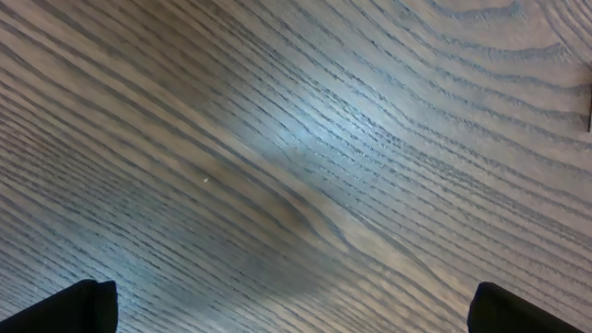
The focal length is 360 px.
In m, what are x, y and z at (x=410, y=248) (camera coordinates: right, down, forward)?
(0.056, 0.041, 0.177)

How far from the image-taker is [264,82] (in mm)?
152

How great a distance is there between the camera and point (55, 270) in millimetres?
148

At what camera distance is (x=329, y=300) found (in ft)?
0.57

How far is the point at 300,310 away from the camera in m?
0.17

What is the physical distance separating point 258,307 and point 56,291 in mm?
90

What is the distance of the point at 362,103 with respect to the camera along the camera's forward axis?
161 mm

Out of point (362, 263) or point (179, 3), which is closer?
point (179, 3)

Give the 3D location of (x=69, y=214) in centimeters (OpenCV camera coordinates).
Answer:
(-9.6, 2.0, 14.6)

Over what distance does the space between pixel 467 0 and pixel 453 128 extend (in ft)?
0.18

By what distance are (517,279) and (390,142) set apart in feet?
0.35

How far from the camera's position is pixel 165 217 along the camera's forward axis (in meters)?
0.15

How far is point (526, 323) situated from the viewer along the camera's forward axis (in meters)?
0.07

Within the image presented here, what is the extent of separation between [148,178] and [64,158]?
0.112 feet

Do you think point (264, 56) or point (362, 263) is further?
point (362, 263)

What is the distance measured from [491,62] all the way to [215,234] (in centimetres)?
14.9

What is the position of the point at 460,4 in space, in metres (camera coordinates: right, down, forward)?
(0.072, -0.071, 0.162)

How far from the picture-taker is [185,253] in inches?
6.19

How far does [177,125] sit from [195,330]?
9.6cm

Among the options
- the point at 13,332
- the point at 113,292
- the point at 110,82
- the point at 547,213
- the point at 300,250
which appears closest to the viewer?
the point at 13,332

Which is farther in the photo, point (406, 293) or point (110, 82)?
point (406, 293)

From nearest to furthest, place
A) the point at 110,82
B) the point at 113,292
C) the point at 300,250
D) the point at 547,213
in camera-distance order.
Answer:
the point at 113,292 → the point at 110,82 → the point at 300,250 → the point at 547,213

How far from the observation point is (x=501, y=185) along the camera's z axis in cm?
18.1
